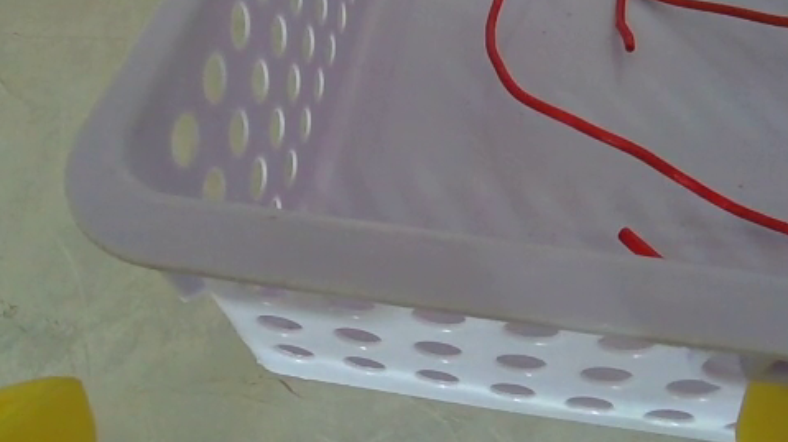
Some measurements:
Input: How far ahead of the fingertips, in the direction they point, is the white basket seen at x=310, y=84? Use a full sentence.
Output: In the gripper's forward direction, the gap from the tips to the white basket measures 4.1 in.
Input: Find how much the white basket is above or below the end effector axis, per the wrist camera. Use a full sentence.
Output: In the gripper's frame, the white basket sits relative to its pointing line, up or down, at 0.6 in up.
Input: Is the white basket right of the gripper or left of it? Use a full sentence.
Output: Compared with the jaws, the white basket is off to the left.
